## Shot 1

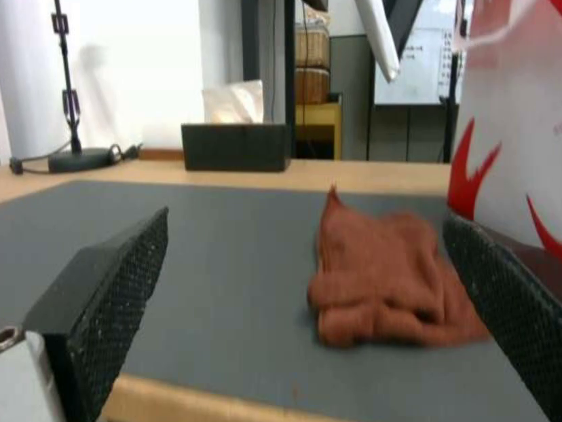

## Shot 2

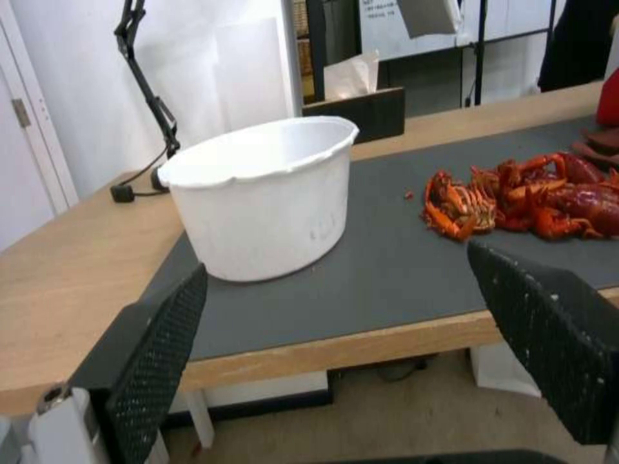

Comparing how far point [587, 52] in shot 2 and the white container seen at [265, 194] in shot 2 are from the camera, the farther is point [587, 52] in shot 2.
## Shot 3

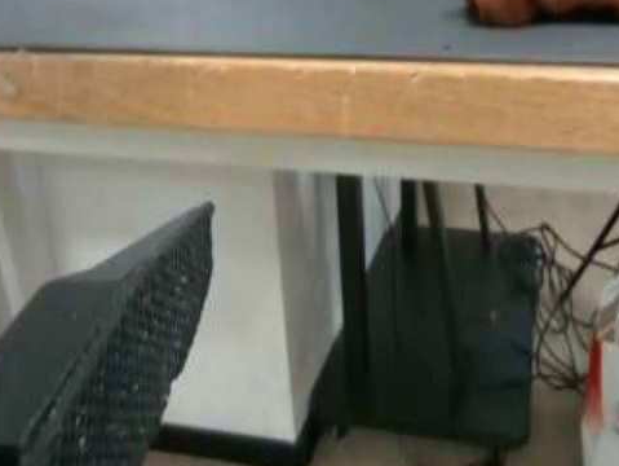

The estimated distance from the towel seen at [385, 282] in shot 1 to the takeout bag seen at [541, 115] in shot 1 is 18 cm.
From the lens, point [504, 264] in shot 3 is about 150 cm away.
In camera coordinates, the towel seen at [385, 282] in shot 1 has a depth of 23 cm.
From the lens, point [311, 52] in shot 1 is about 218 cm away.
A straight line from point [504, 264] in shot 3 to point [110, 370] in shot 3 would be 151 cm long.
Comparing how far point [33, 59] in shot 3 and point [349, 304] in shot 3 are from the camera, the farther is point [349, 304] in shot 3.
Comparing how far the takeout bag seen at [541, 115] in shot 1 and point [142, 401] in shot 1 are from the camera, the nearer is point [142, 401] in shot 1.
